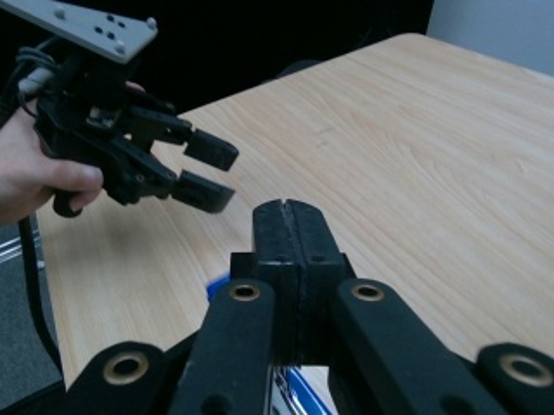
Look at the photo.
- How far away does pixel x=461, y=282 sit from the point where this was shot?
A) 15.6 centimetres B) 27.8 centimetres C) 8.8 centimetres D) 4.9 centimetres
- B)
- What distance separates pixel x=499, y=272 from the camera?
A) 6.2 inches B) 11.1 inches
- B)
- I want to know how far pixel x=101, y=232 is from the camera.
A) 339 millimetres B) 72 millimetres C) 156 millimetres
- A)
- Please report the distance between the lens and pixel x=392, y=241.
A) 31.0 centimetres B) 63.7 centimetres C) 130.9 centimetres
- A)
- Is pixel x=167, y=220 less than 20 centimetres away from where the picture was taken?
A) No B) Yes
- A)
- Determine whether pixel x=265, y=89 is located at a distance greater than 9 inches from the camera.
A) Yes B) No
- A)
